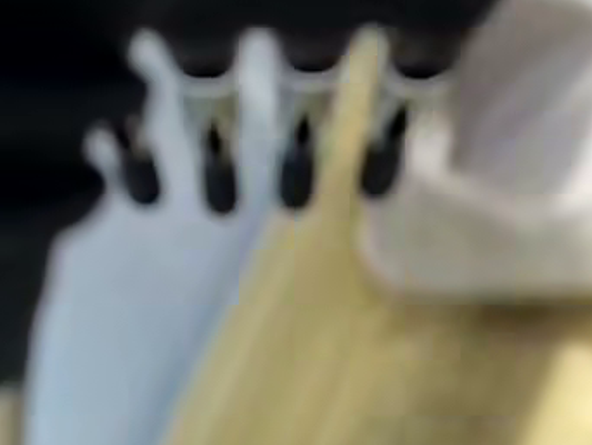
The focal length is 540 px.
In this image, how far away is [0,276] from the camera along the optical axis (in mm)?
87

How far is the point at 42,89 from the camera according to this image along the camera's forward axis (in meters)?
0.069

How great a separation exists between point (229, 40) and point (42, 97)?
0.026 metres

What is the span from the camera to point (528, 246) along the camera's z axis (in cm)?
20.8

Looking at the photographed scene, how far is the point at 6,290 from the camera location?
0.090 meters

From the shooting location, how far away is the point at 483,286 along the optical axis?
0.222m

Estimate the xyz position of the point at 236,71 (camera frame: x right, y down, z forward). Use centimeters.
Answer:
(-1.3, -3.1, 12.2)

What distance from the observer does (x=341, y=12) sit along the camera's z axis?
80 millimetres

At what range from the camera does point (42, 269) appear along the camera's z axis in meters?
0.094

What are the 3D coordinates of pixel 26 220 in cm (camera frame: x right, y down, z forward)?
(-4.2, 0.0, 8.4)

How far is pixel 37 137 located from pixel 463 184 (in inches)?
7.51

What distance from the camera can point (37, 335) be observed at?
0.103 meters

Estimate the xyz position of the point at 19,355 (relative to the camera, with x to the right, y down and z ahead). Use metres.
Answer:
(-0.053, 0.026, 0.100)

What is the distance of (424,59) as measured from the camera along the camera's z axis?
0.321 feet

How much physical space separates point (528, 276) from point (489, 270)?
0.015m
